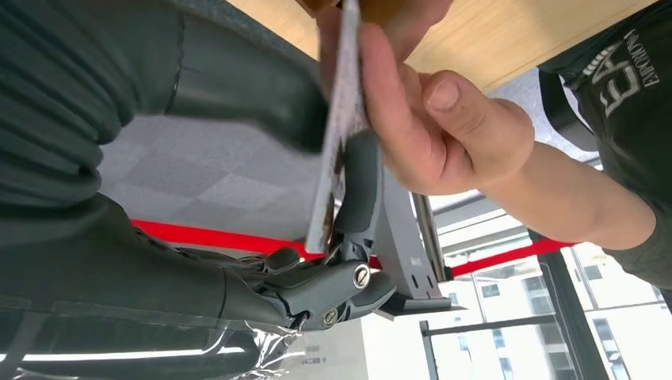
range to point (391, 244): 1.2m.
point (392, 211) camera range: 1.3m.
